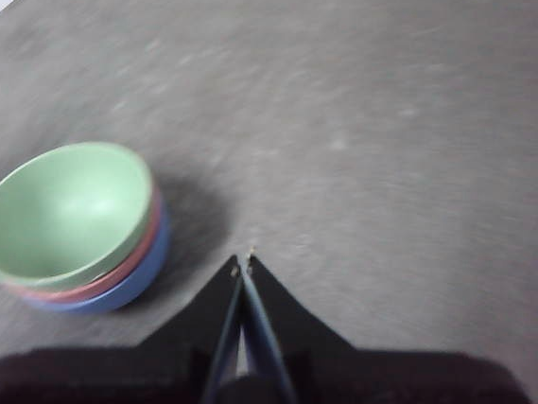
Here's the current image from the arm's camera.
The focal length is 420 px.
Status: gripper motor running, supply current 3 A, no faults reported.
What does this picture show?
A stack of green, red and blue bowls sits on a mottled grey surface, with a dark gripper at the bottom of the view.

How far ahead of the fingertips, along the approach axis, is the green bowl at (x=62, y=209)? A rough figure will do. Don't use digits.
two hundred eighty-two millimetres

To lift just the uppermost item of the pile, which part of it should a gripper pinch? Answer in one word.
Rim

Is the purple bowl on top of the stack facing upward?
The top bowl is green, but it does face upward.

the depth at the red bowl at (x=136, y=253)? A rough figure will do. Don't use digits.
three hundred fifty-seven millimetres

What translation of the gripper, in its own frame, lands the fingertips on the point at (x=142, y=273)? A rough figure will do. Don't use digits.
left by eighty-eight millimetres, down by one hundred thirty-nine millimetres, forward by two hundred seven millimetres

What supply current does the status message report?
The reported supply current is 3 A.

